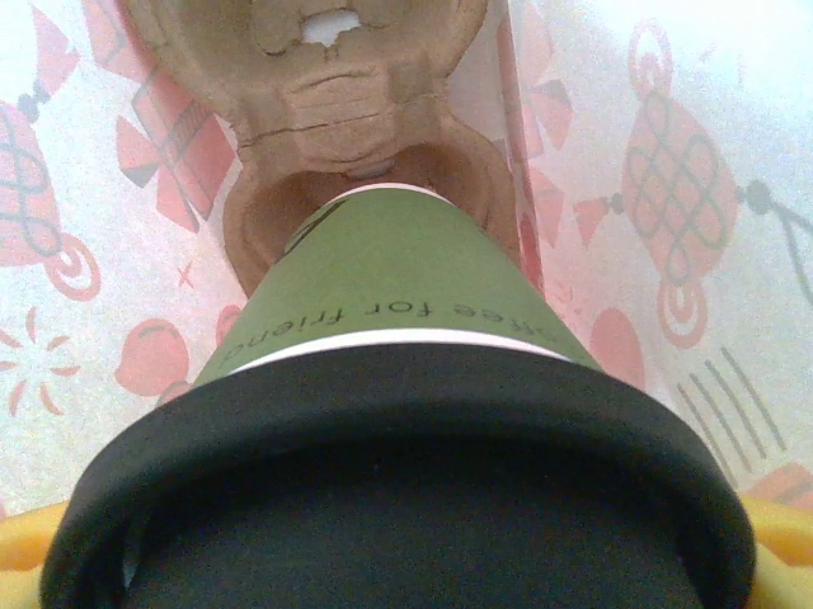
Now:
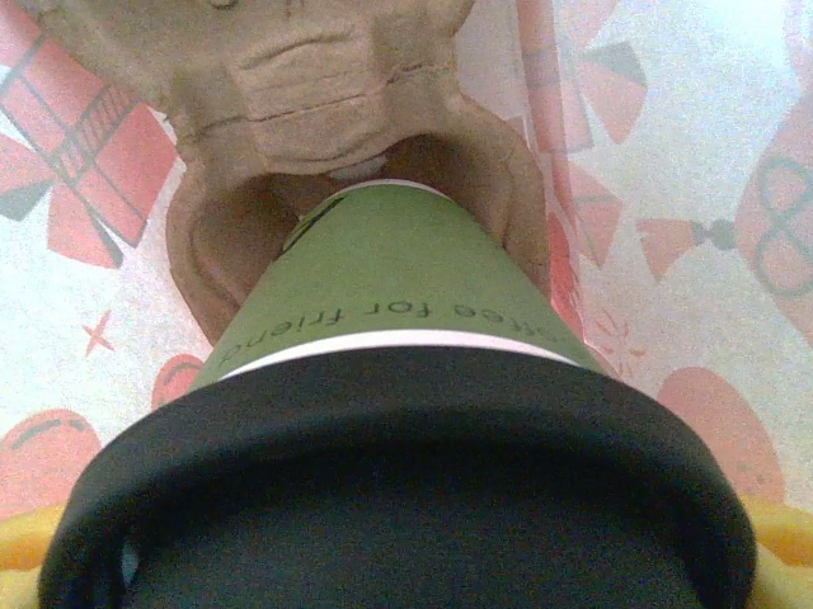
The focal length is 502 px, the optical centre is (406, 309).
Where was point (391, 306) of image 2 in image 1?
moved
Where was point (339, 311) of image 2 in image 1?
moved
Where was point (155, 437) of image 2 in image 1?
on the gripper
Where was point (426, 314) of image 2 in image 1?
moved
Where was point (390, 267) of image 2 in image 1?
moved
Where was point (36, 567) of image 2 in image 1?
on the gripper
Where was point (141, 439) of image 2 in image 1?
on the gripper
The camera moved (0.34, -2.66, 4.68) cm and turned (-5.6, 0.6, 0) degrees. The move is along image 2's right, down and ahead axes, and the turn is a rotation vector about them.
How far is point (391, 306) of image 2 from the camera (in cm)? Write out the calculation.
Match in image 1: it moved, so can't triangulate
Depth ≈ 6.9 cm
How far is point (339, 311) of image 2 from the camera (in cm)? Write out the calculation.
Match in image 1: it moved, so can't triangulate
Depth ≈ 7.0 cm
